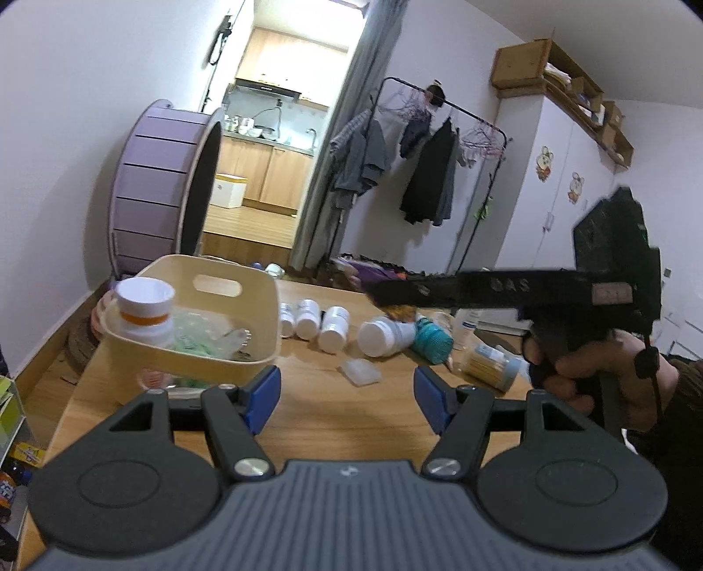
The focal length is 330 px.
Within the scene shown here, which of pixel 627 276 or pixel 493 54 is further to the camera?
pixel 493 54

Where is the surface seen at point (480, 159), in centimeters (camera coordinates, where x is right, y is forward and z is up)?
(102.4, 224.3, 104.7)

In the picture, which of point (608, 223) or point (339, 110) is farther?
point (339, 110)

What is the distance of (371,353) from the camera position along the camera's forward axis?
39.7 centimetres

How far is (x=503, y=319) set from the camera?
232.6 centimetres

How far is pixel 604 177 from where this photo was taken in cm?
207.7

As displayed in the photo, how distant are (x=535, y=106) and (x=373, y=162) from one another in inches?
52.49

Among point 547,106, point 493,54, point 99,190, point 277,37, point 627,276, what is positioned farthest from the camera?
point 277,37

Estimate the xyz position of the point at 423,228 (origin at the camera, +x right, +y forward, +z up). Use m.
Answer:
(0.564, 2.393, 0.497)

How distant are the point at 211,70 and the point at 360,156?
1454 mm

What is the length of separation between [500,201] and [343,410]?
225.2 cm

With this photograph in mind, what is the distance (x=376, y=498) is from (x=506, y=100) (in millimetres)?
2866

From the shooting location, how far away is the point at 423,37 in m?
1.828

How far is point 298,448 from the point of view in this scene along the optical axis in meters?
0.232

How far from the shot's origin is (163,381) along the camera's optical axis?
0.189 metres

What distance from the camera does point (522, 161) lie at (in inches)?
75.61

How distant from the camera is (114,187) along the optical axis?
832mm

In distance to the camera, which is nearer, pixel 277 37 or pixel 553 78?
pixel 553 78

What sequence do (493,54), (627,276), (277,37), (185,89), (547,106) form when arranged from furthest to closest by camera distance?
(277,37) → (493,54) → (547,106) → (185,89) → (627,276)

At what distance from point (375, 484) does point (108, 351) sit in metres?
0.207

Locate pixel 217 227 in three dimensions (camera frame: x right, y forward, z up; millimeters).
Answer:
(-960, 2235, 494)

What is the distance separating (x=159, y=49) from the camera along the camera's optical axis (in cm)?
92.5

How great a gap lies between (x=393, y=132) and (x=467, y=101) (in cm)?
73.2
